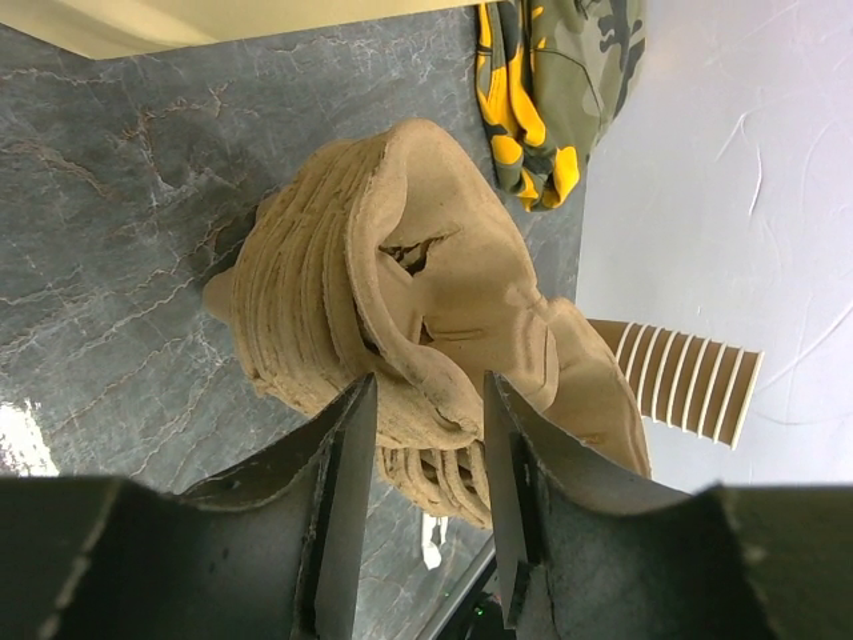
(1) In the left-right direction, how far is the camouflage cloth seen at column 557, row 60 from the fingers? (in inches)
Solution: Right: 3.6 inches.
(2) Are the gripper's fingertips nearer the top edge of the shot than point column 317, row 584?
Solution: Yes.
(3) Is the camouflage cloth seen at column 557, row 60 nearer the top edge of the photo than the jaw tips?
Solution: Yes.
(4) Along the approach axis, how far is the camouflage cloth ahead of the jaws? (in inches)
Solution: Roughly 12.1 inches.
